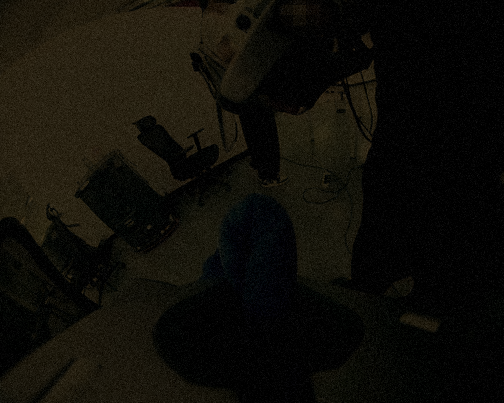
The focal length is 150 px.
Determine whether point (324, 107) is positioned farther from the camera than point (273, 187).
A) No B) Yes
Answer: B) Yes
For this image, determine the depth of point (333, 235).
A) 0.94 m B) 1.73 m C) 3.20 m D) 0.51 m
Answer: A) 0.94 m
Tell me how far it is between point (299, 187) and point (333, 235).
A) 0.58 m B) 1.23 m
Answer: A) 0.58 m
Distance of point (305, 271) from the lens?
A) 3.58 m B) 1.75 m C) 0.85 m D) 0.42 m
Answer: C) 0.85 m
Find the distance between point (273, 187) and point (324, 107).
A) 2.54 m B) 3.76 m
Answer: A) 2.54 m
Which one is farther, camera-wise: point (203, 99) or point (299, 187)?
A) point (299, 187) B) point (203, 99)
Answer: B) point (203, 99)
